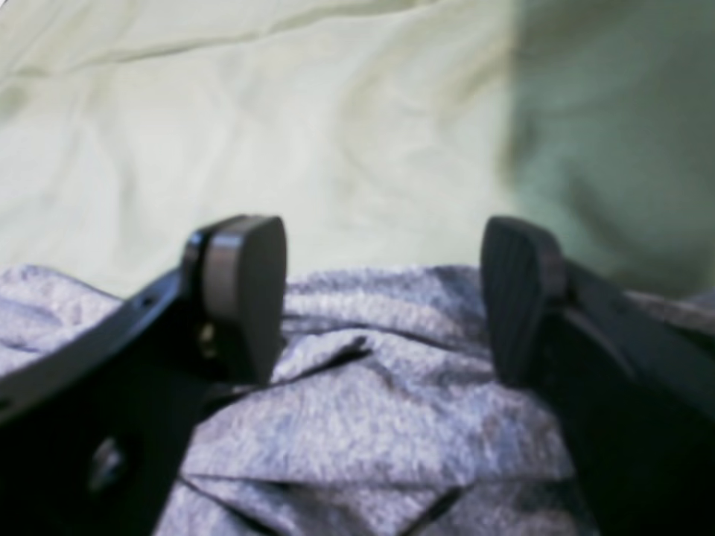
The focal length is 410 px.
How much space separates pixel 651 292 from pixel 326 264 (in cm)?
14.4

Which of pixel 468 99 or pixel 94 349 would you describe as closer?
pixel 94 349

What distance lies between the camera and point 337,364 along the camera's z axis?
177mm

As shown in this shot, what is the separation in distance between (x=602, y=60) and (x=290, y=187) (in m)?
0.18

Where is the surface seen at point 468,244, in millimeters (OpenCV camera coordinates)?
(52, -11, 188)

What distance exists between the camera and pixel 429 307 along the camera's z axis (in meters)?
0.16

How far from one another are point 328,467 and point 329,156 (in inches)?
6.53

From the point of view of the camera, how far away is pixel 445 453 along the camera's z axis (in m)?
0.14

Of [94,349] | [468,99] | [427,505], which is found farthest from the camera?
[468,99]

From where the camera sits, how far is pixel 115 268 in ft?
0.88

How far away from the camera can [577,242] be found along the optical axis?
17.1 cm

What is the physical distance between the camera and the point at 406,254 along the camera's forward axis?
19.8 cm

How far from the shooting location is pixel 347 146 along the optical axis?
0.785 ft

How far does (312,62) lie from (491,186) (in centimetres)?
16.3

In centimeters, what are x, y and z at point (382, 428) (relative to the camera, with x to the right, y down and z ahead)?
(1.0, 6.0, 15.3)

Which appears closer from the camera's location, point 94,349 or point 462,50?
point 94,349

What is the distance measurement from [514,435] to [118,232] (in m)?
0.27

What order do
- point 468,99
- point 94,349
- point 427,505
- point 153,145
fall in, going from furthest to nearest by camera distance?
point 153,145, point 468,99, point 427,505, point 94,349

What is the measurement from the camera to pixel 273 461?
0.16m

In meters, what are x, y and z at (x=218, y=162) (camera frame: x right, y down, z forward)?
(-0.091, -0.069, 0.273)

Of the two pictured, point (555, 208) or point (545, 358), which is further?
point (555, 208)

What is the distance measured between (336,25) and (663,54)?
202mm

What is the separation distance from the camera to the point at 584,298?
7.3 centimetres
